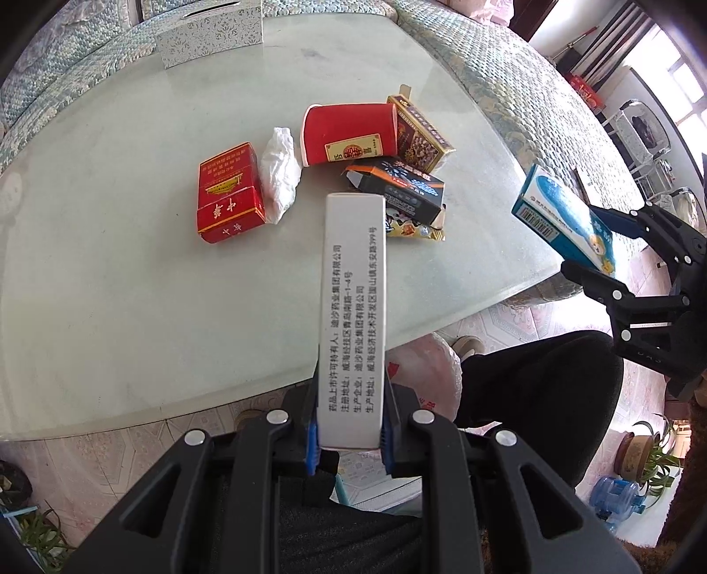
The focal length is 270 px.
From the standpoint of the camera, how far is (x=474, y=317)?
74.9 cm

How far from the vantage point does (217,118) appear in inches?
9.87

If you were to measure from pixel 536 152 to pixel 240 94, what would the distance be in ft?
1.834

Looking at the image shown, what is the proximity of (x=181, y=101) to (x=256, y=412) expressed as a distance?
65.1 centimetres

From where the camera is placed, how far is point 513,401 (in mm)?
383

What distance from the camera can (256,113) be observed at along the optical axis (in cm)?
25.9

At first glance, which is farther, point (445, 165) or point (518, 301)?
point (518, 301)

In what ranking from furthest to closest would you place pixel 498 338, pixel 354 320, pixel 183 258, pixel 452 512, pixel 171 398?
pixel 498 338 > pixel 183 258 > pixel 171 398 > pixel 354 320 > pixel 452 512

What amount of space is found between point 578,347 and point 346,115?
455mm

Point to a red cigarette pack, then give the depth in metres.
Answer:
(230, 191), 0.198 metres

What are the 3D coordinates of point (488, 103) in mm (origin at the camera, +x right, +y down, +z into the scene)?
(322, -450, 448)

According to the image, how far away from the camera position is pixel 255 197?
0.196 m

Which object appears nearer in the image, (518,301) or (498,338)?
(518,301)

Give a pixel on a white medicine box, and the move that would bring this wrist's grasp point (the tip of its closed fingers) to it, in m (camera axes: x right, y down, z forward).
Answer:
(353,304), offset (0.001, -0.033, -0.050)

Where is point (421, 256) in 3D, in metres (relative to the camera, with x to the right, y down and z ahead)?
(0.069, -0.039, 0.253)

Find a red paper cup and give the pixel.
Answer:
(348, 134)

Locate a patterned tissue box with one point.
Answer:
(207, 35)

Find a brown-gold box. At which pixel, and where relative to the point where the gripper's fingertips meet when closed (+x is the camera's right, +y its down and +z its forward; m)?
(420, 134), offset (0.067, -0.189, 0.088)

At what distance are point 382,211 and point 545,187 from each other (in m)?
0.148

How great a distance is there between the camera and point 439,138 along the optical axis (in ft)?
0.701

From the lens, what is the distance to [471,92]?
47.2cm

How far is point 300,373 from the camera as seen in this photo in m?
0.218

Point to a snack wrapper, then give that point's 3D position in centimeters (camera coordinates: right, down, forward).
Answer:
(410, 230), at (5.5, -6.0, 23.6)
